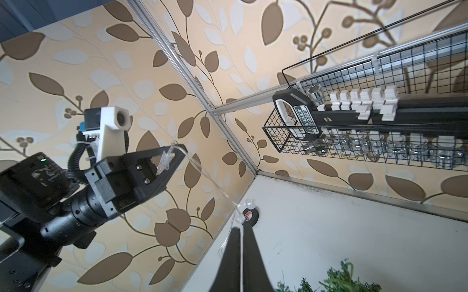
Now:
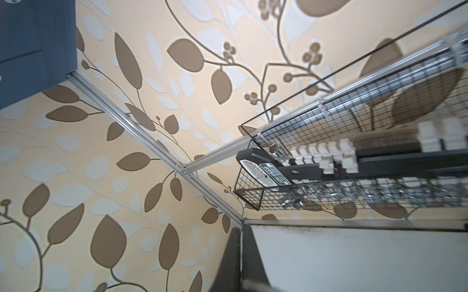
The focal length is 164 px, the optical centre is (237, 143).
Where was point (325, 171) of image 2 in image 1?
[359, 117]
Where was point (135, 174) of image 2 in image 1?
[173, 103]
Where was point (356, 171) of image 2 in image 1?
[392, 119]
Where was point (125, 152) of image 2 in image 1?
[166, 81]
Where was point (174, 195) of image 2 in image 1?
[202, 131]
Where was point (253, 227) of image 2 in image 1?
[265, 178]
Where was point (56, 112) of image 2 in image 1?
[114, 28]
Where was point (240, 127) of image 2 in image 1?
[279, 73]
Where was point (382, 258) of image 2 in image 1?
[382, 227]
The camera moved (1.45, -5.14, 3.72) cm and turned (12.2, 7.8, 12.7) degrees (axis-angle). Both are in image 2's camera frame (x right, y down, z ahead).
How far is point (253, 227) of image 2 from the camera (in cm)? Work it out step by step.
Match in image 1: (265, 178)
Lens distortion: small, but non-square pixels can throw off triangulation
Depth ≈ 80.1 cm
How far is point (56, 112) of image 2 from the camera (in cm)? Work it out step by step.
Match in image 1: (114, 28)
Lens distortion: small, but non-square pixels can throw off triangulation
Depth ≈ 56.2 cm
